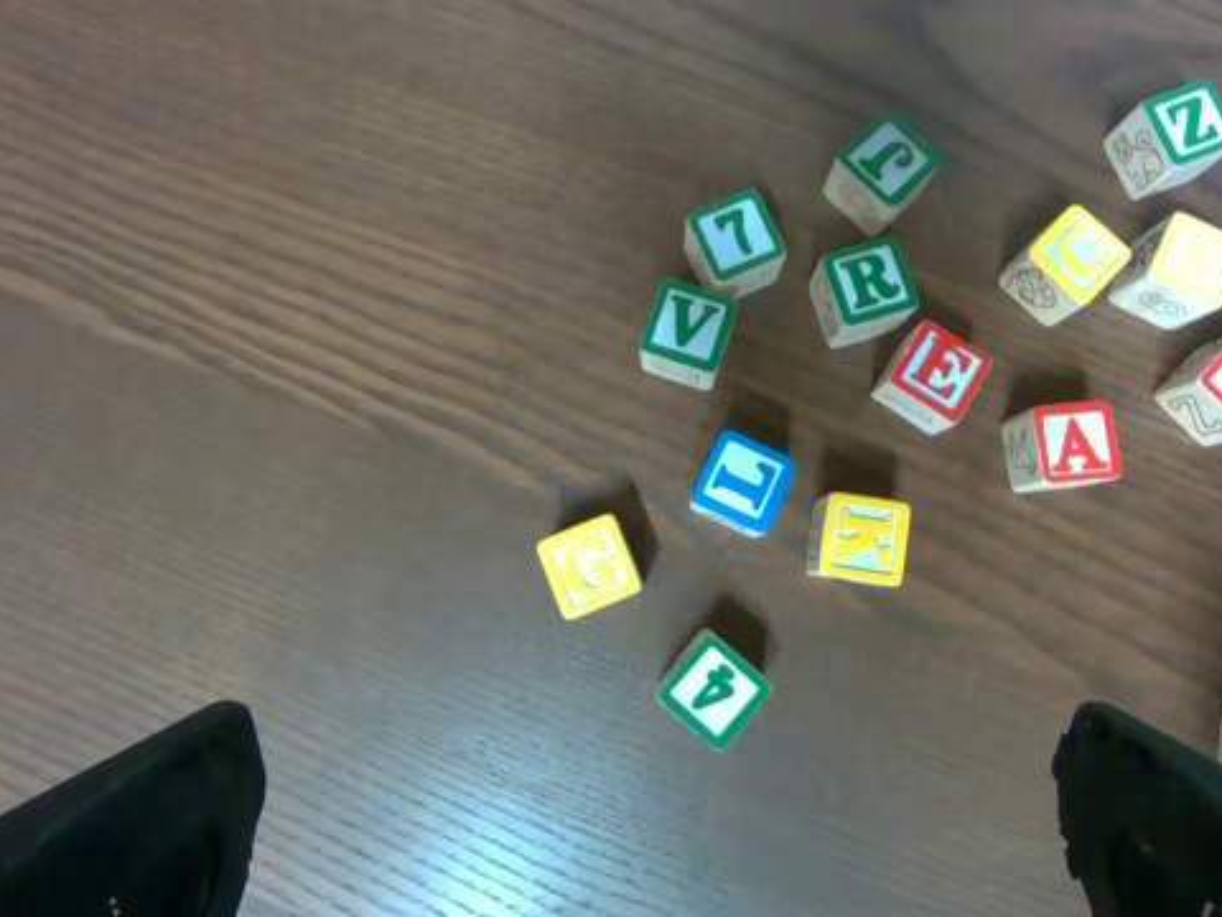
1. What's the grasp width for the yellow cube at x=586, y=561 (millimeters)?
29 mm
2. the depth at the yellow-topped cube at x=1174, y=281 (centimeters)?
30.9 cm
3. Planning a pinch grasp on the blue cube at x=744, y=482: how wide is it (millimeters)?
30 mm
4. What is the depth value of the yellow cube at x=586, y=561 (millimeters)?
297 mm
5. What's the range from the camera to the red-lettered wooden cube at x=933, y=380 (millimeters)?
304 mm
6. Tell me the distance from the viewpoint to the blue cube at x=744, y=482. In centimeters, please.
30.0 cm
